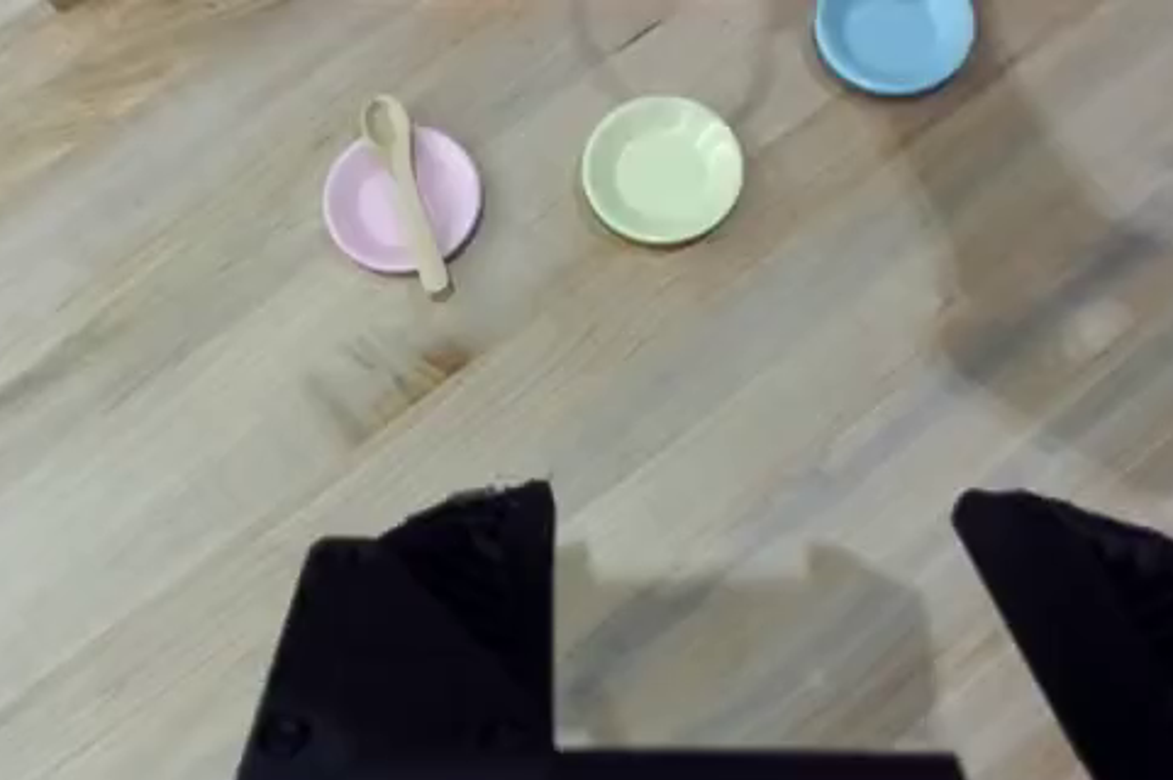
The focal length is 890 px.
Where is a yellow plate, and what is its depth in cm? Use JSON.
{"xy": [664, 169], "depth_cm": 44.7}
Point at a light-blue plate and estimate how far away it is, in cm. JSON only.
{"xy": [893, 40], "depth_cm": 45.3}
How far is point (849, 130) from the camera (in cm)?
44.9
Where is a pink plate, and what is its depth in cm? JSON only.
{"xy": [364, 218], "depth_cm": 44.9}
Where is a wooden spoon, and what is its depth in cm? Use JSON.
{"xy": [403, 188], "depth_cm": 44.9}
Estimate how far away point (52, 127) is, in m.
0.47
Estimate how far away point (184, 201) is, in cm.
46.0
